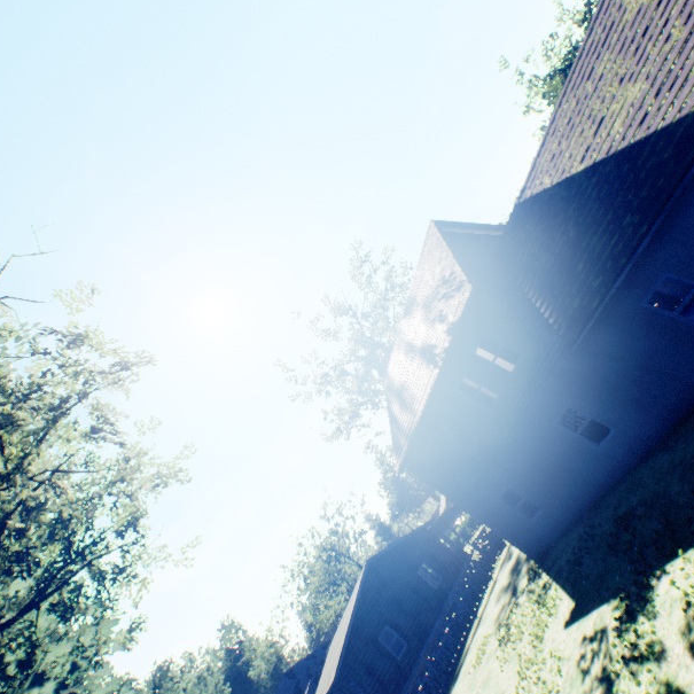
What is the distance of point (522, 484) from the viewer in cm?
1515

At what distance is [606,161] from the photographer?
35.5 feet

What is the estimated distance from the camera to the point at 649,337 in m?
10.4

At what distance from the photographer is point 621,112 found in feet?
34.3

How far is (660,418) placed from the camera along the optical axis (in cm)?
1108

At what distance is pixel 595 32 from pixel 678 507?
1419cm

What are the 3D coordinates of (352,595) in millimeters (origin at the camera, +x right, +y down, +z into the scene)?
(486, 18893, 28104)

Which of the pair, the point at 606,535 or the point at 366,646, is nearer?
the point at 606,535

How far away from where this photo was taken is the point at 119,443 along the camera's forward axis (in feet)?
42.3

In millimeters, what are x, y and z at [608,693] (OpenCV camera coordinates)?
(5028, 6632, 7147)

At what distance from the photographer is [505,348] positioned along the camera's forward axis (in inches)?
534

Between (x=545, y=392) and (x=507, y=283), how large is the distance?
177 inches

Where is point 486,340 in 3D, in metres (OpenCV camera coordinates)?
(5.28, -0.28, 13.84)

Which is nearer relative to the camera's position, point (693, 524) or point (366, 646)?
point (693, 524)

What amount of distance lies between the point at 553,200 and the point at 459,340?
591cm

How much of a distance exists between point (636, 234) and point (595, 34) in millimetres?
7495

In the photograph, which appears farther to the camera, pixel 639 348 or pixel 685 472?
pixel 639 348

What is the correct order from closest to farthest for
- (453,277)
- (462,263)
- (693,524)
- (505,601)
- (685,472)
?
(693,524) → (685,472) → (453,277) → (462,263) → (505,601)

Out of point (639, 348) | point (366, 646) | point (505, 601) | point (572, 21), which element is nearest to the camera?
point (639, 348)

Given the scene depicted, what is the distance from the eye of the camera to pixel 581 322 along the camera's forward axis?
36.6 feet

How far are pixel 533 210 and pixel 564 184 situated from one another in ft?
5.56

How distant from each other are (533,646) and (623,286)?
36.1 ft

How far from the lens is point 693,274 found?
30.5 feet
